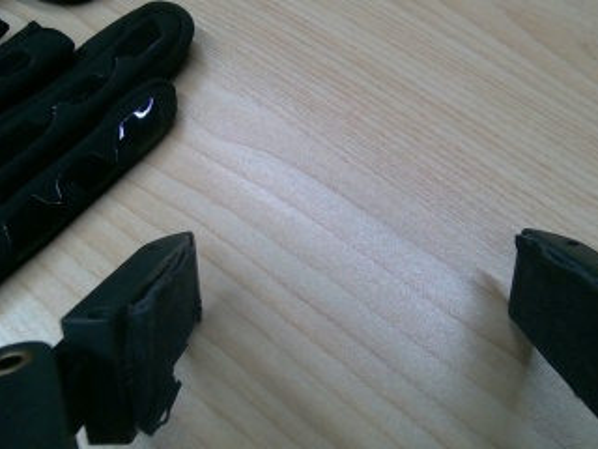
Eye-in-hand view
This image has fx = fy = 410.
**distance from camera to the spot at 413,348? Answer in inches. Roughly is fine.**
About 4 in.

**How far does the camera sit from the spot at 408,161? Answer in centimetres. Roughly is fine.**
About 12 cm.

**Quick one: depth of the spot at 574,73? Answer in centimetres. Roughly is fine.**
About 14 cm.

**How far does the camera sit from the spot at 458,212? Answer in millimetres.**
About 115 mm.

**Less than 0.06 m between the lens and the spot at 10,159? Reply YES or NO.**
NO.

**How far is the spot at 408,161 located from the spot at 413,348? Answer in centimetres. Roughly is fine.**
About 6 cm.

